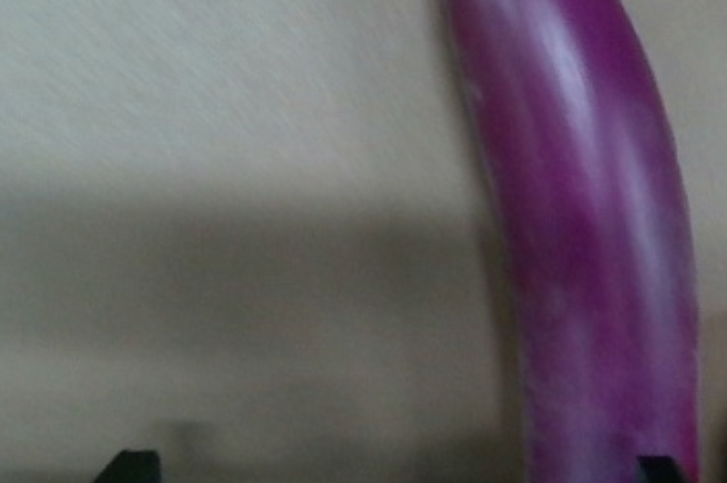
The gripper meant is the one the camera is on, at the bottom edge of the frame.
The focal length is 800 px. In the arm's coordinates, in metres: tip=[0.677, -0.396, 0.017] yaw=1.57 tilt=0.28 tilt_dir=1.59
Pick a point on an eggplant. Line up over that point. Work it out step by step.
Eggplant: at (585, 325)
Going straight down, the gripper lands at: (379, 428)
Error right in the image ≈ 0.037 m
Error up in the image ≈ 0.029 m
Image right, in the arm's axes = (cos(yaw), sin(yaw)) = (cos(1.57), sin(1.57)) = (0.001, 1.000)
Image up, in the arm's axes = (-sin(yaw), cos(yaw)) = (-1.000, 0.001)
Move = error right * image right + error up * image up = 0.037 * (0.001, 1.000) + 0.029 * (-1.000, 0.001) = (-0.029, 0.037) m
Target = tip + move = (0.677, -0.396) + (-0.029, 0.037) = (0.648, -0.359) m
Length of the move = sqrt((-0.029)^2 + 0.037^2) = 0.047 m
Lined up already (within 0.02 m)? 0.047 >= 0.02, so no
